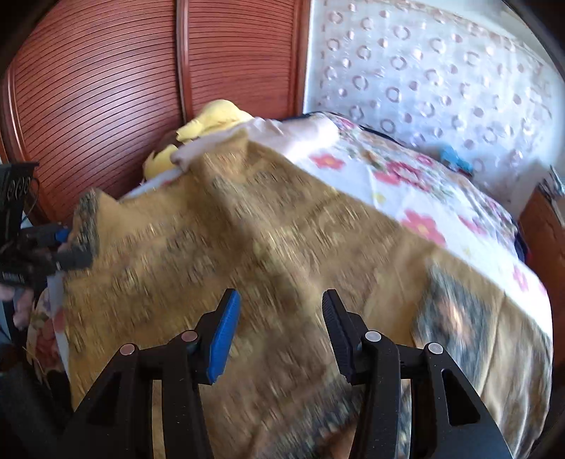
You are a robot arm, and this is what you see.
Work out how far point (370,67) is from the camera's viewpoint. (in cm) 123.0 centimetres
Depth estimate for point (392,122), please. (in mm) 1428 millimetres
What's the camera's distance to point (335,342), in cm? 8.0 centimetres
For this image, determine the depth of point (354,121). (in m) 1.630 metres
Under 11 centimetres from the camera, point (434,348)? yes
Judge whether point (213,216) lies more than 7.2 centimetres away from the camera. yes
